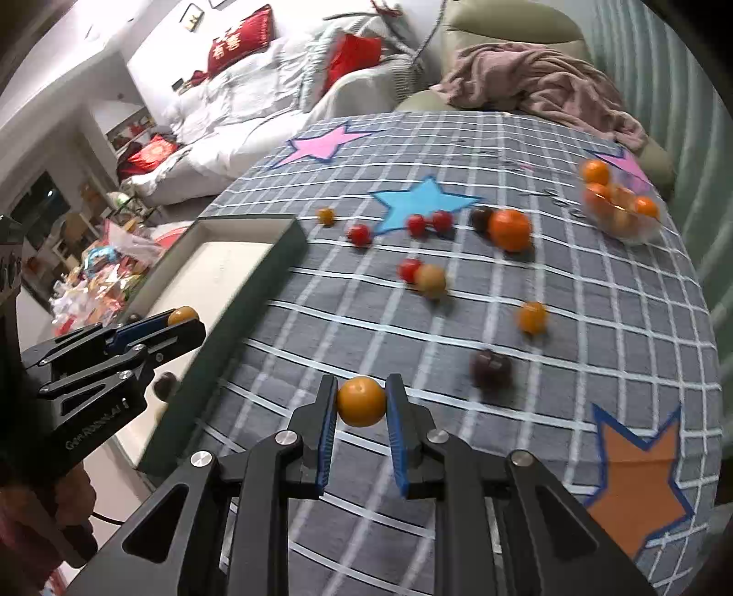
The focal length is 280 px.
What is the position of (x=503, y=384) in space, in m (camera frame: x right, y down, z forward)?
(0.093, 0.046, 0.162)

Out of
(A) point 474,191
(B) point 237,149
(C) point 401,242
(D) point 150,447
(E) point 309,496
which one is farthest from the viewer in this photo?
(B) point 237,149

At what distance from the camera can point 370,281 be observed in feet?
0.787

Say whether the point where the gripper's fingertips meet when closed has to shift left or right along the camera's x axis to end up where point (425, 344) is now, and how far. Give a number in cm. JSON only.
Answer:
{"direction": "right", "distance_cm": 4.5}

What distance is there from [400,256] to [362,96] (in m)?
0.851

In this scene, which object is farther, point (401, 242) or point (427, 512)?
point (401, 242)

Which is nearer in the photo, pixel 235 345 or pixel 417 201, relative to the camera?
pixel 235 345

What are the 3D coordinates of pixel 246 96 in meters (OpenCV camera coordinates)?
(-0.783, -1.499, 1.407)

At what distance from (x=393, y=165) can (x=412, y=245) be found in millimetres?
179

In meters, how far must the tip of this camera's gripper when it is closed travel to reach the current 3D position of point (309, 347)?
0.098

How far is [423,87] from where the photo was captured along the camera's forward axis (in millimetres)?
1043

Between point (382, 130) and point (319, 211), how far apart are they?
29.8 centimetres

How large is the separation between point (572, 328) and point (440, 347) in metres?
0.107

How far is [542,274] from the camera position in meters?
0.200

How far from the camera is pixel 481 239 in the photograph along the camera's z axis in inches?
9.40

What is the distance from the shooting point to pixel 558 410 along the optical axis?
14.1cm

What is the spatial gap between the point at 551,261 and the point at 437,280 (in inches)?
4.55

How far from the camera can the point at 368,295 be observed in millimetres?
233

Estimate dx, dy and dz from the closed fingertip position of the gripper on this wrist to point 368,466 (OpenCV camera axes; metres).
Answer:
(0.004, 0.057, 0.027)

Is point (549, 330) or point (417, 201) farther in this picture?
point (417, 201)

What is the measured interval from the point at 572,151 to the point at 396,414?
503 millimetres

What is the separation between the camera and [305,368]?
8.14 inches

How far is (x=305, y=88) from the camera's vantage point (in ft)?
3.041

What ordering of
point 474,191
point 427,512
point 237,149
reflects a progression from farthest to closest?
point 237,149
point 474,191
point 427,512

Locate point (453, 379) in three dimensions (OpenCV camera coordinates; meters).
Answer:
(0.061, 0.043, 0.175)

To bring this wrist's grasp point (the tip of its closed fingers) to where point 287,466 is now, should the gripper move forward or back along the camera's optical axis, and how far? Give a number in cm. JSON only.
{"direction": "back", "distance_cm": 6.1}

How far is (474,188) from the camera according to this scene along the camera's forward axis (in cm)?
28.7
